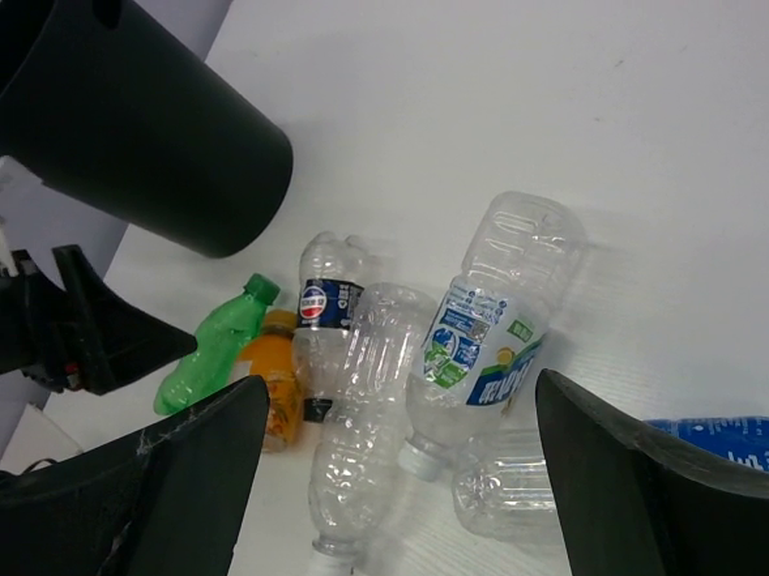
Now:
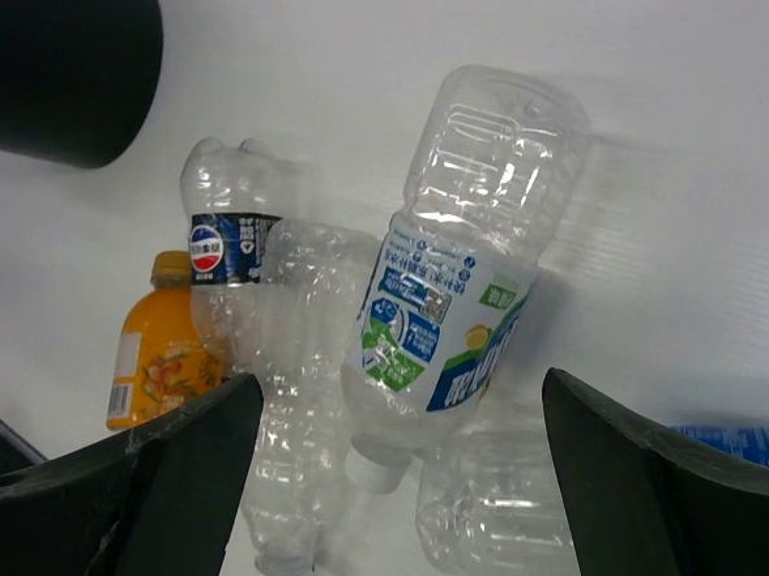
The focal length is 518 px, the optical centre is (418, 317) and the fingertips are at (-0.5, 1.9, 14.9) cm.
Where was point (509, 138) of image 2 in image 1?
[534, 234]
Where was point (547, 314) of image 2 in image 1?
[555, 360]
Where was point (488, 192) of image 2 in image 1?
[518, 264]
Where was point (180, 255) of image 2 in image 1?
[287, 313]
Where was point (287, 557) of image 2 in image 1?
[341, 538]
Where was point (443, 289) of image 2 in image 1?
[484, 320]
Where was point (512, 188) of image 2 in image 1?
[534, 264]
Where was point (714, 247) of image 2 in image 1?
[669, 315]
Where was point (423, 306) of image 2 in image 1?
[470, 332]
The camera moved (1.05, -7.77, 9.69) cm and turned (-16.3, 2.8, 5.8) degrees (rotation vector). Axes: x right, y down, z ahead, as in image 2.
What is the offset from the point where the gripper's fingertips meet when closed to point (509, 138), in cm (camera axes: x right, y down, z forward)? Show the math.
Match in image 1: (534, 234)
Lens distortion: small
Without the rotation = (534, 234) rotated by (16.3, -2.8, -5.8) degrees = (500, 61)
Disparity in y = 61 − 138 = -77 px
Pixels from centre = 61 − 317 = -256 px
Depth = (focal length × move down − pixels from centre × move ahead) ÷ disparity = (518 × (-7.77) − (-256) × 9.69) ÷ (-77) = (-4024.86 − (-2480.64)) ÷ (-77) = -1544.22 ÷ (-77) = 20.1 cm
Right of the camera = (x − centre x) × depth ÷ focal length = (509 − 418) × 20.1 ÷ 518 = 3.5 cm
Down from the camera = (y − centre y) × depth ÷ focal length = (138 − 317) × 20.1 ÷ 518 = -6.9 cm
Offset = (right, down, depth) − fingertips = (3.5, -6.9, 20.1) − (-0.5, 1.9, 14.9) = (4.0, -8.8, 5.2) cm
Between the fingers? no
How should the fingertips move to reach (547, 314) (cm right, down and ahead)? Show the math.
Match in image 1: (555, 360)
Lens distortion: small
Without the rotation = (555, 360) rotated by (16.3, -2.8, -5.8) degrees = (527, 199)
Disparity in y = 199 − 314 = -115 px
Pixels from centre = 199 − 317 = -118 px
Depth = (focal length × move down − pixels from centre × move ahead) ÷ disparity = (518 × (-7.77) − (-118) × 9.69) ÷ (-115) = (-4024.86 − (-1143.42)) ÷ (-115) = -2881.44 ÷ (-115) = 25.1 cm
Right of the camera = (x − centre x) × depth ÷ focal length = (547 − 418) × 25.1 ÷ 518 = 6.3 cm
Down from the camera = (y − centre y) × depth ÷ focal length = (314 − 317) × 25.1 ÷ 518 = -0.1 cm
Offset = (right, down, depth) − fingertips = (6.3, -0.1, 25.1) − (-0.5, 1.9, 14.9) = (6.8, -2.0, 10.2) cm
Between the fingers? no
